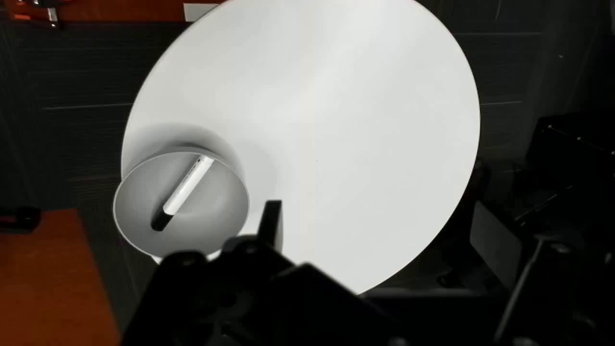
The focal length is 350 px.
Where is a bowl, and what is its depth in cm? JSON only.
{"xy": [216, 206], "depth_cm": 54.2}
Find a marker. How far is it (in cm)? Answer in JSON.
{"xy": [187, 186], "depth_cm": 49.0}
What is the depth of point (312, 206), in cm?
61.8
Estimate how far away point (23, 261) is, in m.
1.290
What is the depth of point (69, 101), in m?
1.082
